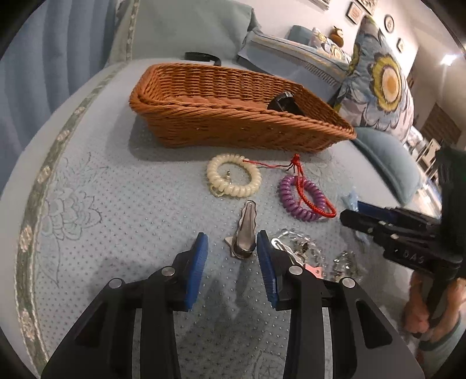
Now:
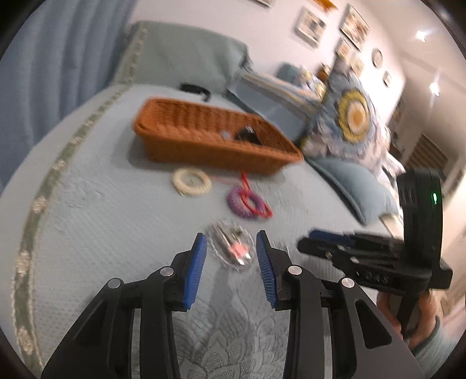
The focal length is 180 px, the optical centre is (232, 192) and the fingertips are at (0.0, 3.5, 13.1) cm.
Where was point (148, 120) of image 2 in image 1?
[152, 92]
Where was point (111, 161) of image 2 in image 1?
[107, 156]
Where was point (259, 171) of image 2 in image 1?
[307, 149]
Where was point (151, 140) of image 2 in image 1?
[160, 118]
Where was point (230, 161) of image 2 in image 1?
[271, 139]
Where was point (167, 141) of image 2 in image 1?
[184, 116]
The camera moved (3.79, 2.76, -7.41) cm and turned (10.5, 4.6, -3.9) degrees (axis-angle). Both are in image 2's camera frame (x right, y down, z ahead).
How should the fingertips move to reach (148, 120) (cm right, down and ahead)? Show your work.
In image 1: (152, 92)
Lens distortion: too large to triangulate
Depth ≈ 25.8 cm
Right of the camera ≈ -14.1 cm
Down from the camera ≈ -12.1 cm
Offset = (right, down, depth) - fingertips = (-14.1, -12.1, 25.8) - (0.0, 3.5, 13.1) = (-14.1, -15.6, 12.7) cm
Between the fingers? no
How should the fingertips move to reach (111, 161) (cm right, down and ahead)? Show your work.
In image 1: (107, 156)
Lens distortion: too large to triangulate
Depth ≈ 22.8 cm
Right of the camera ≈ -18.6 cm
Down from the camera ≈ -4.9 cm
Offset = (right, down, depth) - fingertips = (-18.6, -4.9, 22.8) - (0.0, 3.5, 13.1) = (-18.6, -8.4, 9.7) cm
Between the fingers? no
